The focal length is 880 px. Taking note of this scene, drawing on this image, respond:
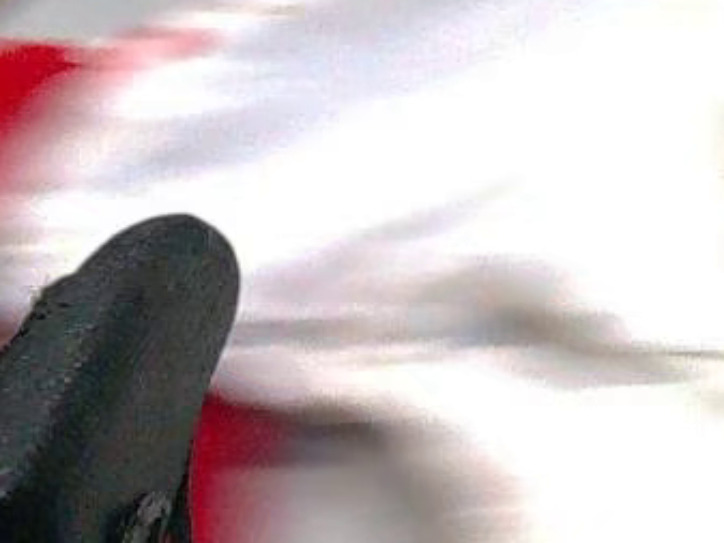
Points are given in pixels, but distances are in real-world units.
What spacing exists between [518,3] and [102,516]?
0.254 meters

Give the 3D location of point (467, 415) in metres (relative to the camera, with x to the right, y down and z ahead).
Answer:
(0.024, 0.032, 0.201)

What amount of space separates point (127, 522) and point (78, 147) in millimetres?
224

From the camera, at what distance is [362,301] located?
0.212m

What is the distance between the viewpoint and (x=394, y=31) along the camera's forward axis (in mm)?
283

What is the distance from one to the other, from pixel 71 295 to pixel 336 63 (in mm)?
214

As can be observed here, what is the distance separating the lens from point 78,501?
0.066 m

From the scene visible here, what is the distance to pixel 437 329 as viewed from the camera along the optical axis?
0.208m

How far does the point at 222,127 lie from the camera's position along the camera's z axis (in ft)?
0.886

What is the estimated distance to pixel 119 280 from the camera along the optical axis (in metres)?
0.080

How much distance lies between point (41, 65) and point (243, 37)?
8.4cm

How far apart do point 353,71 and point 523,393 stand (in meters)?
0.126

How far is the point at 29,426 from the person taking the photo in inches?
2.49

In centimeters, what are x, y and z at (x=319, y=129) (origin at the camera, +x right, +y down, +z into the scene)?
(-1.3, -4.4, 27.1)

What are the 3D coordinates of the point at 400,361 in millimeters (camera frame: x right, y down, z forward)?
(9, 21, 212)

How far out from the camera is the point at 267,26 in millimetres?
277

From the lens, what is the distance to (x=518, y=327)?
20.3 centimetres
